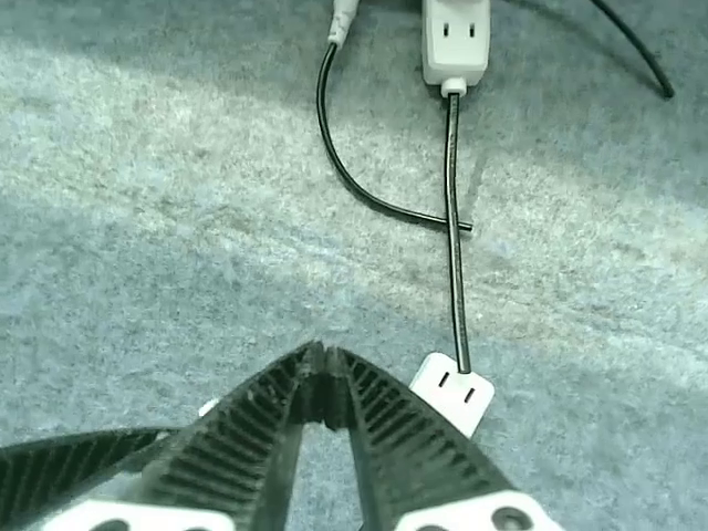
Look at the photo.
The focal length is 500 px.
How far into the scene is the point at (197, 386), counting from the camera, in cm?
About 21.8 cm
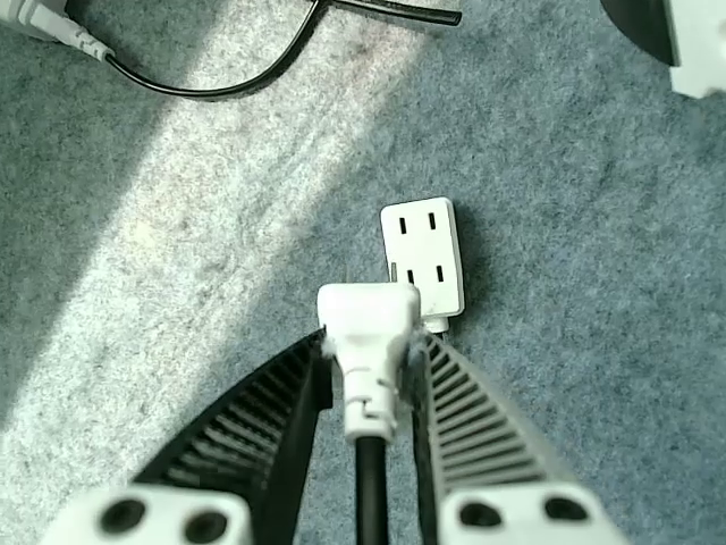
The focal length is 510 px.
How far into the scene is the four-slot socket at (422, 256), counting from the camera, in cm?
About 20.9 cm
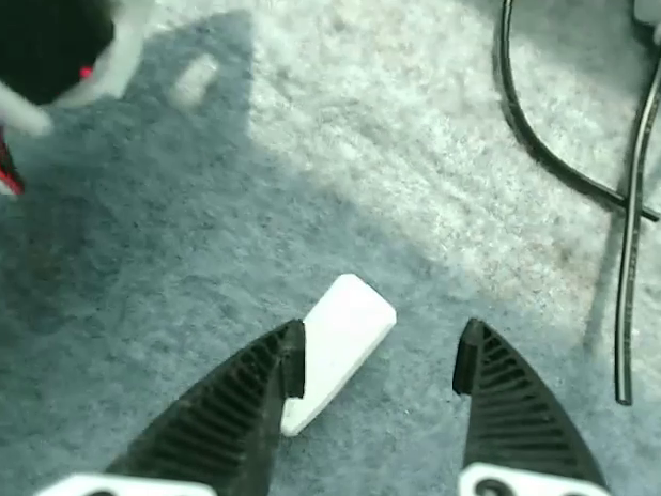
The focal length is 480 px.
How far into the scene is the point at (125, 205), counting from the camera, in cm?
About 16.3 cm
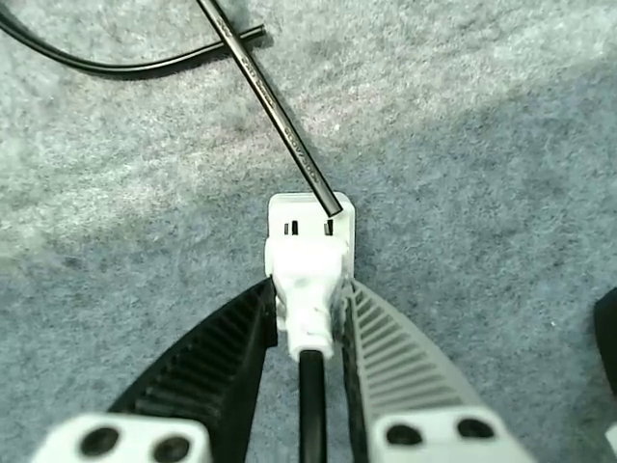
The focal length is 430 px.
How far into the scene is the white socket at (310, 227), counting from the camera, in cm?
About 14.5 cm
